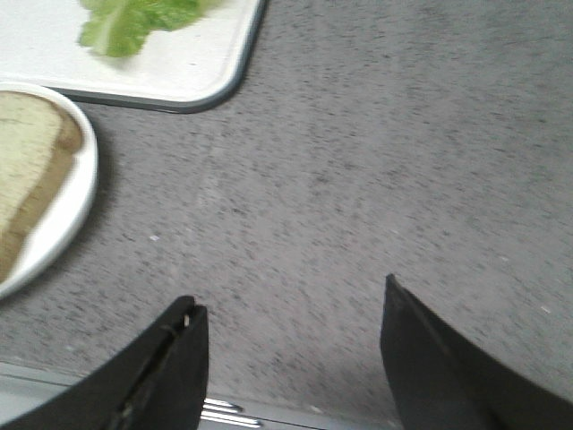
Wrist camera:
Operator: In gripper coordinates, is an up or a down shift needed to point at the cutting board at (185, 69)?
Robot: up
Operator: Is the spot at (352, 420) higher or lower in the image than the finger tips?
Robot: lower
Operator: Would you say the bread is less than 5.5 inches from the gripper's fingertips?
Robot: no
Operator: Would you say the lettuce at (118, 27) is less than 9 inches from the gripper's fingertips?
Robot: no
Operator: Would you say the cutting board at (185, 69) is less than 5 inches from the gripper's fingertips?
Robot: no
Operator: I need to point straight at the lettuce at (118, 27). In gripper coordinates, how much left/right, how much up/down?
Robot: 5.5 inches to the left, 3.1 inches up
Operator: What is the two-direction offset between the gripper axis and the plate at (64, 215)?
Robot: 5.9 inches to the left, 1.5 inches down
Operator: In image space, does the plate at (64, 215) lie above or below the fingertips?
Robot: above
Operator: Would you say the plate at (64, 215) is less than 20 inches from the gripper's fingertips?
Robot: yes
